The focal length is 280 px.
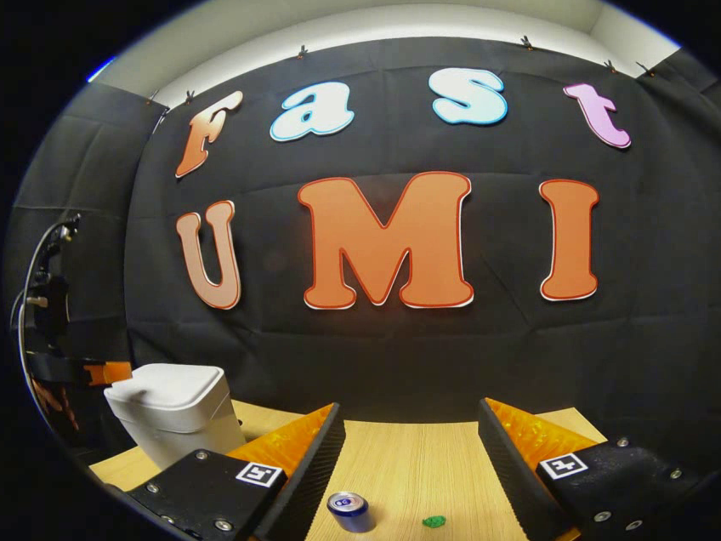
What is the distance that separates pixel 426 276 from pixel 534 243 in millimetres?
221

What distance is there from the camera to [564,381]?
443 mm

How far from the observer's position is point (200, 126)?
27.48 inches

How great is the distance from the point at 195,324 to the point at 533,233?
871 mm

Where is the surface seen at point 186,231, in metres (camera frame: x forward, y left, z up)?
(0.650, 0.497, 0.129)

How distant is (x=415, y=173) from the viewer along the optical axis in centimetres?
48.4

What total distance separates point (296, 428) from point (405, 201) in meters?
0.453

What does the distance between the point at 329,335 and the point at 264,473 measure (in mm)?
500

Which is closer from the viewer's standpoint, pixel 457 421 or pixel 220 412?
pixel 220 412

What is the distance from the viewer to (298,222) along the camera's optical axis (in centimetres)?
55.3

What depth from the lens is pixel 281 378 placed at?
0.617 meters

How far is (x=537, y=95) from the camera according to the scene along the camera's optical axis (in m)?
0.417

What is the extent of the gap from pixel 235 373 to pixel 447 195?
72.6 centimetres

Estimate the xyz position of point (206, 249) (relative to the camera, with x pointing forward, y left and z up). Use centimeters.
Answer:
(62.9, 40.6, 6.6)

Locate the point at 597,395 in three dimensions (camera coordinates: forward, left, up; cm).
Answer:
(41.6, -58.6, -35.8)

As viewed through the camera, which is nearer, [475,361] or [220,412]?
[220,412]

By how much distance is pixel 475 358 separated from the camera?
48.7 cm

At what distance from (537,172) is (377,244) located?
1.192ft

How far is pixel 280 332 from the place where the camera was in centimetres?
59.2

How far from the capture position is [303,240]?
0.552 metres

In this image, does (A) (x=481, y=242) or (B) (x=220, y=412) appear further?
(A) (x=481, y=242)

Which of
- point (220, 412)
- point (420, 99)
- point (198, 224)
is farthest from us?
point (198, 224)

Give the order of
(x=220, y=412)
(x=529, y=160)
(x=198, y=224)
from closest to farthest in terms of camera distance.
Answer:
1. (x=220, y=412)
2. (x=529, y=160)
3. (x=198, y=224)
